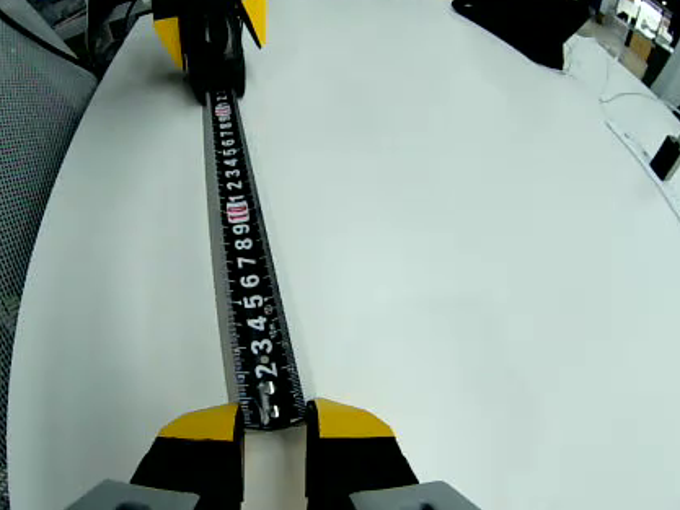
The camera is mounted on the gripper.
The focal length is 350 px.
Depth reading at the case at (209,48), in m? Answer in a sentence. The case at (209,48) sits about 0.210 m away.
From where this photo was taken, how far away is the point at (128,439), in m? Answer in a sentence. It's roughly 0.110 m from the lens.
depth of the point at (90,201)
Use m. Tell me briefly. Around 0.174 m.
I need the actual distance from the case at (209,48) to the point at (128,439), not the on-screen one. Use m. Answer in a sentence. It comes to 0.256 m.
The point at (281,375) vs the point at (450,140): is the first one nearer the camera? Write 1 for yes and 0 for no. 1
How much distance separates the camera from the point at (247,445), in m? Answer in a sentence. I'd estimate 0.118 m.
